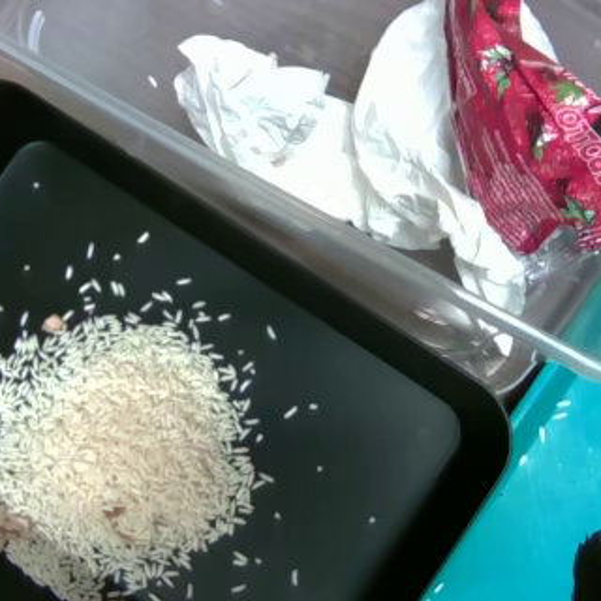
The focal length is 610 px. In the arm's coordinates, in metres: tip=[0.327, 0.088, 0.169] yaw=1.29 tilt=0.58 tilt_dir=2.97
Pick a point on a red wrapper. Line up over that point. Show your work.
Red wrapper: pixel (562, 171)
Where the gripper would land: (312, 465)
Error right in the picture ~ 0.087 m
Error up in the picture ~ 0.106 m
Picture right, in the arm's axes = (cos(yaw), sin(yaw)) = (cos(1.29), sin(1.29)) = (0.277, 0.961)
Picture up, in the arm's axes = (-sin(yaw), cos(yaw)) = (-0.961, 0.277)
Move = error right * picture right + error up * picture up = 0.087 * (0.277, 0.961) + 0.106 * (-0.961, 0.277) = (-0.078, 0.113) m
Target = tip + move = (0.327, 0.088) + (-0.078, 0.113) = (0.249, 0.201) m
Distance to move = sqrt((-0.078)**2 + 0.113**2) = 0.137 m
Lined up before the move (within 0.02 m)? 0.137 >= 0.02, so no
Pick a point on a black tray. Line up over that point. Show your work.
Black tray: pixel (404, 434)
Where the gripper would land: (312, 465)
Error right in the picture ~ 0.040 m
Error up in the picture ~ 0.014 m
Picture right, in the arm's axes = (cos(yaw), sin(yaw)) = (cos(1.29), sin(1.29)) = (0.277, 0.961)
Picture up, in the arm's axes = (-sin(yaw), cos(yaw)) = (-0.961, 0.277)
Move = error right * picture right + error up * picture up = 0.040 * (0.277, 0.961) + 0.014 * (-0.961, 0.277) = (-0.002, 0.042) m
Target = tip + move = (0.327, 0.088) + (-0.002, 0.042) = (0.325, 0.130) m
Distance to move = sqrt((-0.002)**2 + 0.042**2) = 0.042 m
Lined up before the move (within 0.02 m)? 0.042 >= 0.02, so no
